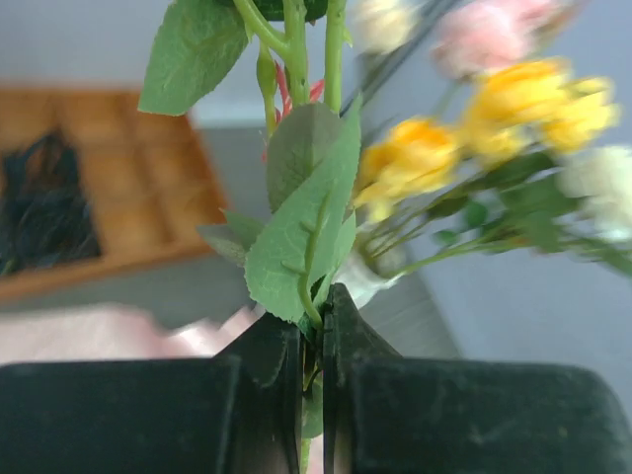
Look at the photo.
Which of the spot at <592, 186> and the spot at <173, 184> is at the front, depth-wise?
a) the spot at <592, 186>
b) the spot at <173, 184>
a
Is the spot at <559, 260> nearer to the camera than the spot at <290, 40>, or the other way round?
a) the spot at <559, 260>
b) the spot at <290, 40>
b
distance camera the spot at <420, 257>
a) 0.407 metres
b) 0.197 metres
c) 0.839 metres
c
